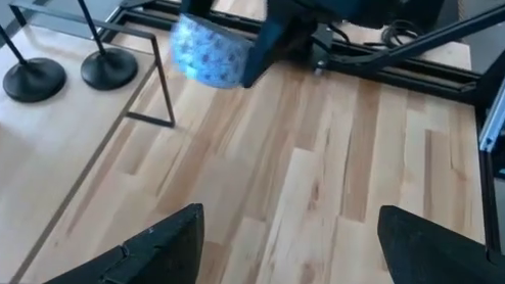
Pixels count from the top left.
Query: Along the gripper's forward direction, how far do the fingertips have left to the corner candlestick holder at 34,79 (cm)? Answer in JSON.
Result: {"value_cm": 30.4}
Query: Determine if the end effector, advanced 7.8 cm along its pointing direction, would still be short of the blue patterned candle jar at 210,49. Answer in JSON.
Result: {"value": true}
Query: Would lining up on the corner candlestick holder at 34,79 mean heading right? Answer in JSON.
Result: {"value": false}
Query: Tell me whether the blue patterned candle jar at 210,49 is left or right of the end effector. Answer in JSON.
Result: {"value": "left"}
